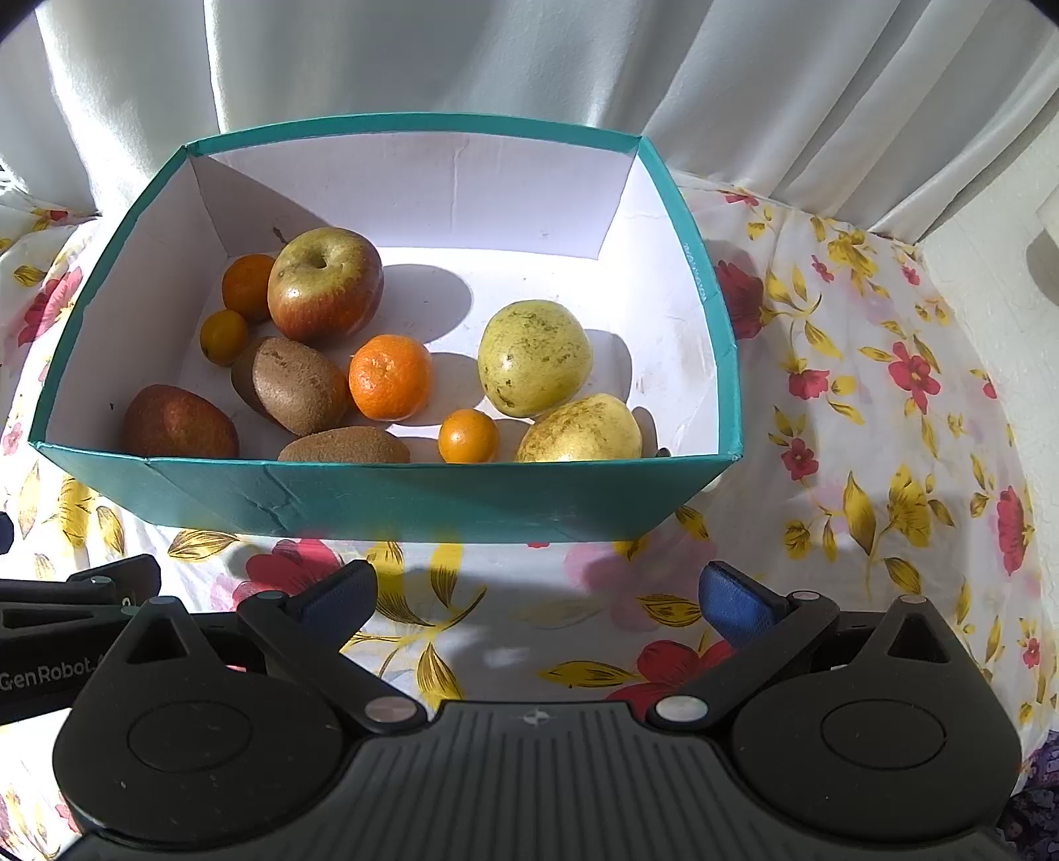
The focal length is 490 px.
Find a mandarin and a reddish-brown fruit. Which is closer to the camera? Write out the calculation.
Mandarin: at (389, 376), depth ~ 23.2 cm
Reddish-brown fruit: at (181, 424), depth ~ 18.0 cm
Compare the depths: 18.0 < 23.2
Closer to the camera: reddish-brown fruit
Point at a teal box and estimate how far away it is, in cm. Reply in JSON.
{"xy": [411, 501], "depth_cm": 16.7}
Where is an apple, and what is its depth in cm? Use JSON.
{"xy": [325, 283], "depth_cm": 22.6}
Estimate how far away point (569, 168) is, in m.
0.26
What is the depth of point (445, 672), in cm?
21.2
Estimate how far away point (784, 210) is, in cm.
40.3
